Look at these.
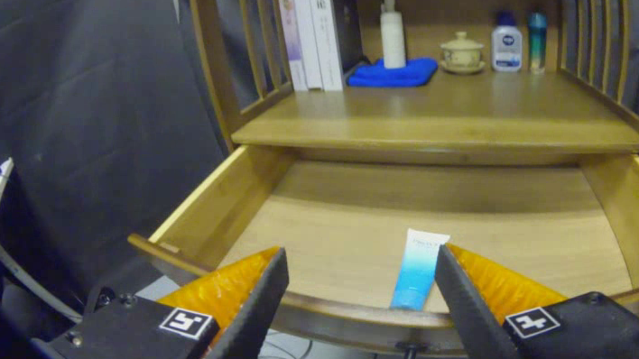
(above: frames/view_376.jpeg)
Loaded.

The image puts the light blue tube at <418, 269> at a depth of 280 mm.
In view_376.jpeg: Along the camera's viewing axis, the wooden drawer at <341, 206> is 395 mm out.
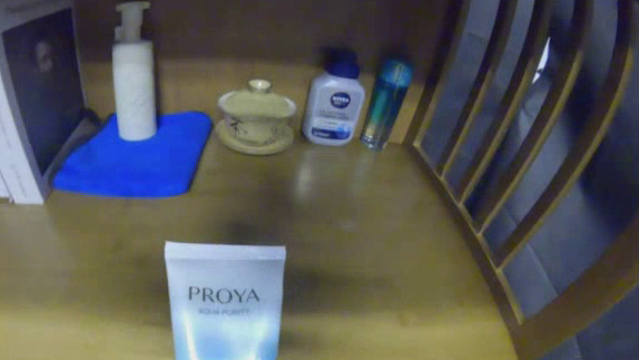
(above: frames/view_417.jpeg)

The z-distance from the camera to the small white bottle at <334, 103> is 400 mm.
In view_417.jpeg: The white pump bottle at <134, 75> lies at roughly 321 mm from the camera.
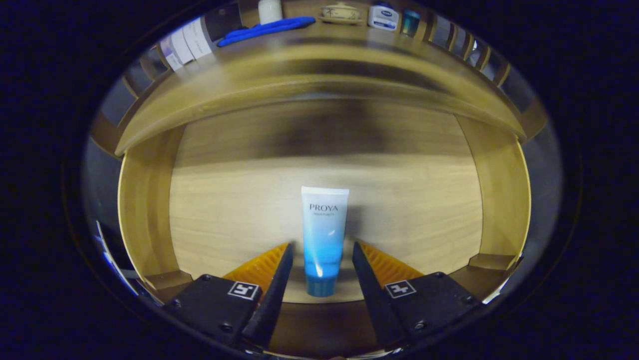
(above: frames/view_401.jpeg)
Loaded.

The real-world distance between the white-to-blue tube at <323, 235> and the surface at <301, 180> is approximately 83 mm.
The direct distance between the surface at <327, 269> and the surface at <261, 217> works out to 97 mm.
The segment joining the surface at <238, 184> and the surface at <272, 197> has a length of 47 mm.
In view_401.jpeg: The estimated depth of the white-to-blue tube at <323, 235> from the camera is 115 mm.
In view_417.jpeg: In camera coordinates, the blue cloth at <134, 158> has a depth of 320 mm.
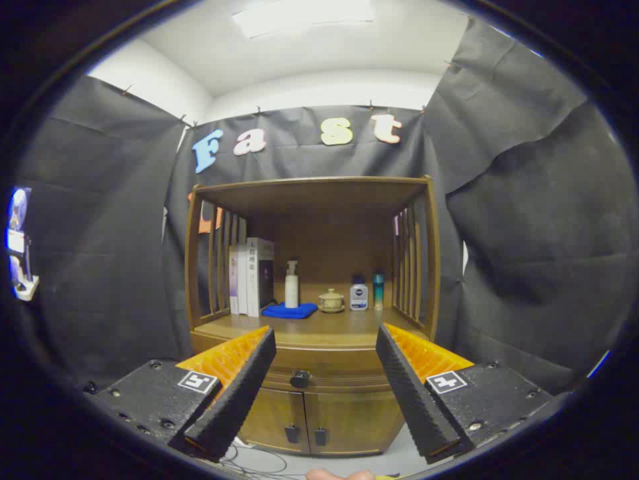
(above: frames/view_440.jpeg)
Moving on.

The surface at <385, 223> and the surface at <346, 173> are 555 mm apart.
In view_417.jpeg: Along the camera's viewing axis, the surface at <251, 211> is 315 mm out.
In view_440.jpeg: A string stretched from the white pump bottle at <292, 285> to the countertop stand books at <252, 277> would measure 155 mm.
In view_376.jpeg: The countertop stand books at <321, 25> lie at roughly 406 mm from the camera.
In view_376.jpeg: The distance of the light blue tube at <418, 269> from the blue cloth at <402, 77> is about 347 mm.
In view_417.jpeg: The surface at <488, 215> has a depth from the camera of 327 mm.
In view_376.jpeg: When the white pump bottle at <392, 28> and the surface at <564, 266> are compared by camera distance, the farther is the white pump bottle at <392, 28>.
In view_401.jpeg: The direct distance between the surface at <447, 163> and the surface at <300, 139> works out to 210 mm.
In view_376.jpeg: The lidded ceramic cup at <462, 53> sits 417 mm from the camera.
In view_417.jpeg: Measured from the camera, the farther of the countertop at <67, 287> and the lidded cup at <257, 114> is the lidded cup.
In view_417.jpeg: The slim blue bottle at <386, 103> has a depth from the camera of 433 mm.
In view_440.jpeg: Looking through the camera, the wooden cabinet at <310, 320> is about 569 mm away.
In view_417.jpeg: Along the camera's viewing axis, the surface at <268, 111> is 359 mm out.
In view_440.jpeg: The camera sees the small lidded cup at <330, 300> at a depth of 648 mm.
